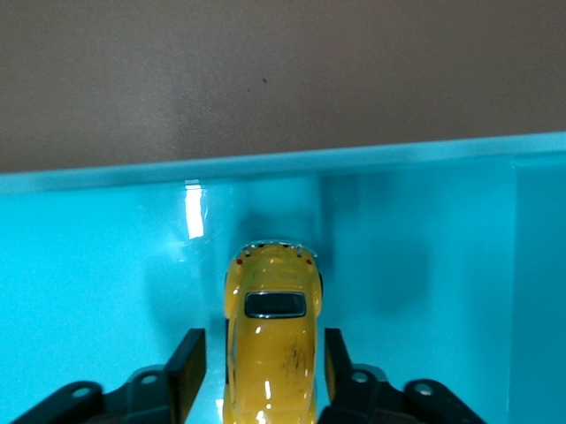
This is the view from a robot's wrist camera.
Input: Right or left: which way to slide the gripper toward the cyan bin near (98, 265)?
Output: left
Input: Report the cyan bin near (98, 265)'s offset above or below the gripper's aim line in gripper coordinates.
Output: up: 3.7 cm
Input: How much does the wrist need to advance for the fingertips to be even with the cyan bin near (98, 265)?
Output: 1.0 cm
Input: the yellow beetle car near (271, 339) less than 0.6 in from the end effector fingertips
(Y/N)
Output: N
